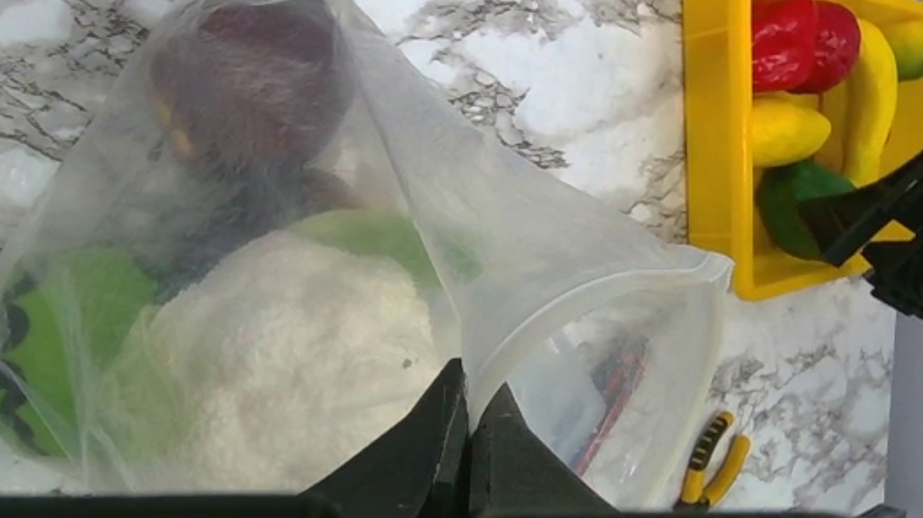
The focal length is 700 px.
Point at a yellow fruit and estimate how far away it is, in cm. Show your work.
Location: (787, 132)
Edges: (789, 102), (789, 162)
Apparent size = 162 − 102 = 60 px
Real size ≈ 4.6 cm
Depth = focal length × real size / apparent size = 700 × 4.6 / 60 = 53.7 cm
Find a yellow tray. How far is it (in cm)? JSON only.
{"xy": [723, 219], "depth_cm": 51.8}
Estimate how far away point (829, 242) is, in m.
0.512
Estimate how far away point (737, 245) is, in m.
0.505
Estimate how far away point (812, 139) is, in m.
0.557
